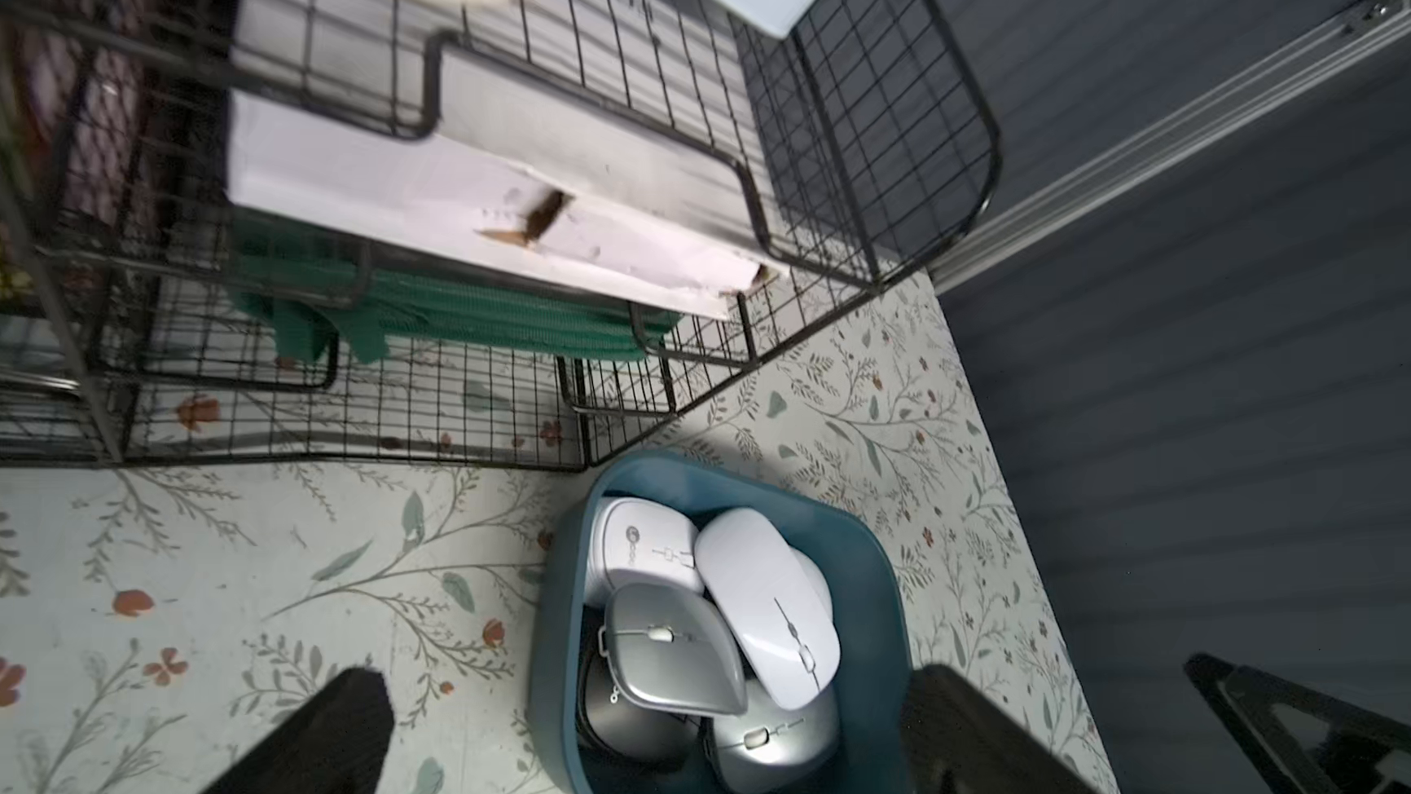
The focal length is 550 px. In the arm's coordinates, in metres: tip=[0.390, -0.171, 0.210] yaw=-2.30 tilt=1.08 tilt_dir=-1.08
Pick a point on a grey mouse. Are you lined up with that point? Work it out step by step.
Grey mouse: at (771, 744)
Spot straight below the gripper: (392, 700)
Offset right in the picture ≈ 0.206 m
Offset up in the picture ≈ -0.022 m
Picture right, in the arm's axes = (cos(yaw), sin(yaw)) = (cos(-2.30), sin(-2.30)) = (-0.666, -0.746)
Picture up, in the arm's axes = (-sin(yaw), cos(yaw)) = (0.746, -0.666)
Move = offset right × picture right + offset up × picture up = 0.206 × (-0.666, -0.746) + (-0.022) × (0.746, -0.666) = (-0.154, -0.139) m
Goal = tip + move = (0.390, -0.171) + (-0.154, -0.139) = (0.236, -0.310) m
Distance to move = √((-0.154)² + (-0.139)²) = 0.207 m
Lined up (within 0.02 m)? 0.207 ≥ 0.02, so no
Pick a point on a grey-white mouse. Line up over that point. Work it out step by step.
Grey-white mouse: at (668, 646)
Spot straight below the gripper: (392, 700)
Offset right in the picture ≈ 0.120 m
Offset up in the picture ≈ 0.022 m
Picture right, in the arm's axes = (cos(yaw), sin(yaw)) = (cos(-2.30), sin(-2.30)) = (-0.666, -0.746)
Picture up, in the arm's axes = (-sin(yaw), cos(yaw)) = (0.746, -0.666)
Move = offset right × picture right + offset up × picture up = 0.120 × (-0.666, -0.746) + 0.022 × (0.746, -0.666) = (-0.064, -0.104) m
Goal = tip + move = (0.390, -0.171) + (-0.064, -0.104) = (0.326, -0.275) m
Distance to move = √((-0.064)² + (-0.104)²) = 0.122 m
Already lined up (within 0.02 m)? 0.122 ≥ 0.02, so no
